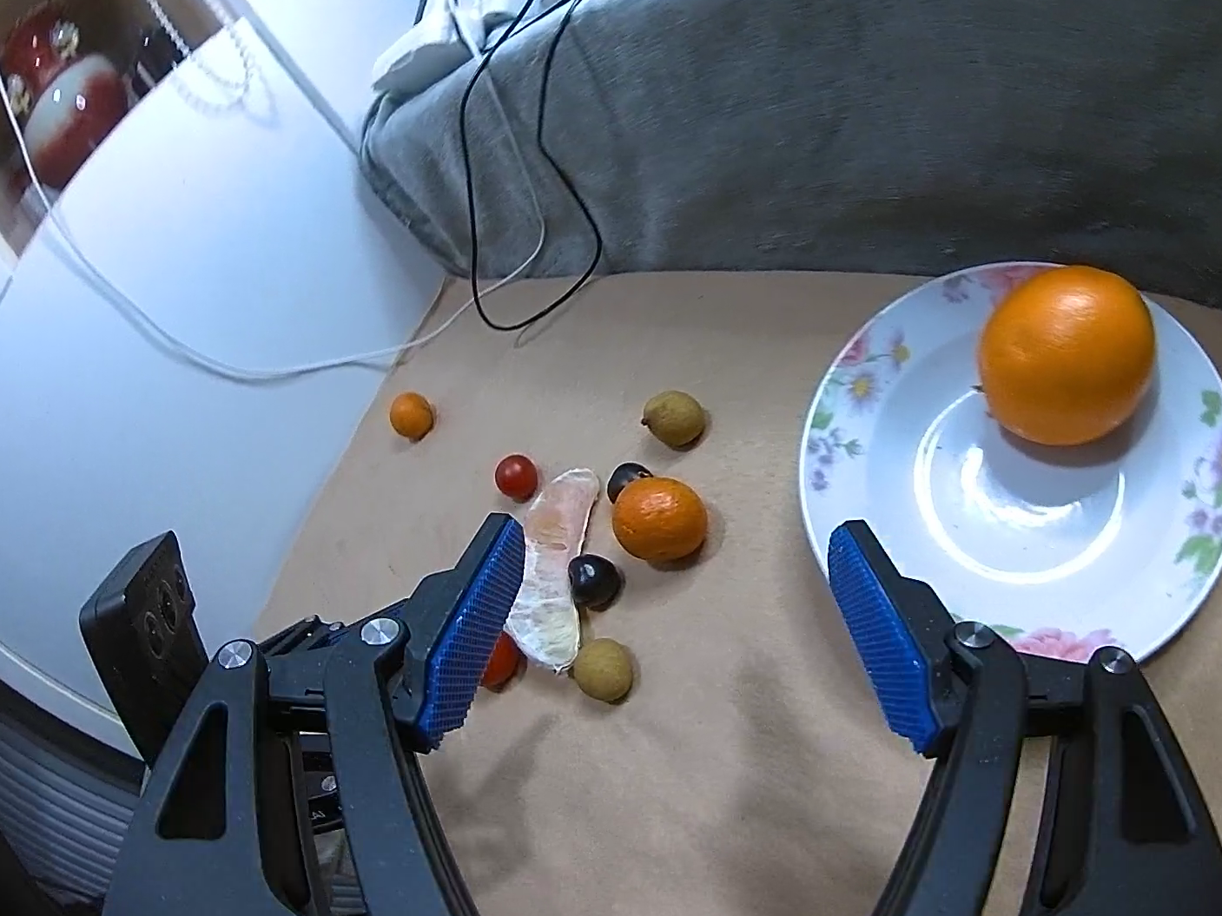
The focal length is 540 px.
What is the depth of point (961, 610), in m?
0.150
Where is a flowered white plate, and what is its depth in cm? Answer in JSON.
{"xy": [1076, 550], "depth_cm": 14.7}
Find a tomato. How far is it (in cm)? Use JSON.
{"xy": [517, 476], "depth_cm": 29.4}
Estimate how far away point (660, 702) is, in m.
0.193
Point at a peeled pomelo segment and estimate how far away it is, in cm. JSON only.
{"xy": [545, 625], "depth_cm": 22.0}
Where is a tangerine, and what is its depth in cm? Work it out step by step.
Pixel: (657, 515)
Edge pixels: (611, 519), (707, 519)
Span in pixels = 707 - 611 = 96 px
Real span ~ 4.0 cm
Depth = focal length * real span / span in pixels = 540 * 4.0 / 96 = 22.5 cm
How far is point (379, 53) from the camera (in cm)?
39.6
